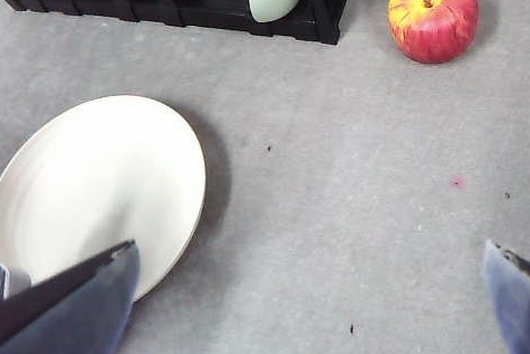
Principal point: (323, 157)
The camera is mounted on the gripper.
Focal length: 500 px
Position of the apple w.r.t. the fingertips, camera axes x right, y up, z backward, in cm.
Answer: 8.4, 14.5, -25.3
